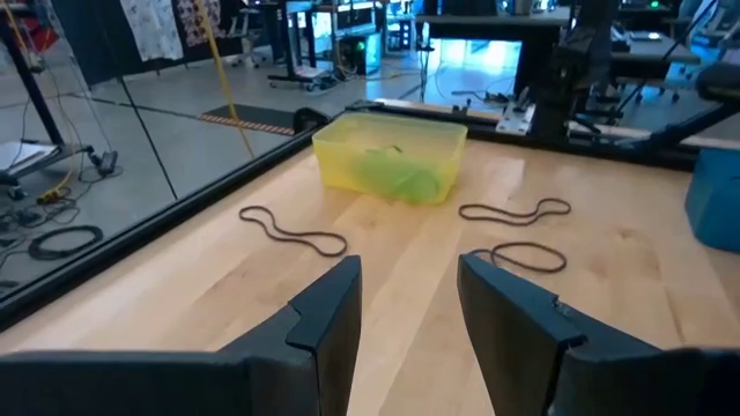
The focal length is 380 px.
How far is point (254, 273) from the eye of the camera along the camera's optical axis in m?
0.36

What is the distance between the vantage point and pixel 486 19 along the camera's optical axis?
3.603 ft

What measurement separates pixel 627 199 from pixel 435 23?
3.020ft

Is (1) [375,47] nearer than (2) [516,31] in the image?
No

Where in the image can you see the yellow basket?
(392, 153)

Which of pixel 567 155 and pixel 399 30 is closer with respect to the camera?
pixel 567 155

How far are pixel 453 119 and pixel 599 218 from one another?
33.4 cm

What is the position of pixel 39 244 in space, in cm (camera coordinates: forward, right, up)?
(181.5, -163.3, -16.0)

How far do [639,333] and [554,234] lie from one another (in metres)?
0.14

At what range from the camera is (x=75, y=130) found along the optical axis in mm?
2937

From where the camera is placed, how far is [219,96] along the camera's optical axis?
3.98 m

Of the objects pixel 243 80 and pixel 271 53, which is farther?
pixel 271 53

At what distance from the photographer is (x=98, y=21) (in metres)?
3.96

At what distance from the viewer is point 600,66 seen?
53.6cm

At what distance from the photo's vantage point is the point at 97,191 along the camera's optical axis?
2.28 m

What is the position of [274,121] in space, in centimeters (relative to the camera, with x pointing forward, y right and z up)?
(324.4, -85.4, 78.0)

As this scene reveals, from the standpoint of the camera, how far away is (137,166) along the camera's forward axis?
2566 millimetres

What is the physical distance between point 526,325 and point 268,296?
0.29 m
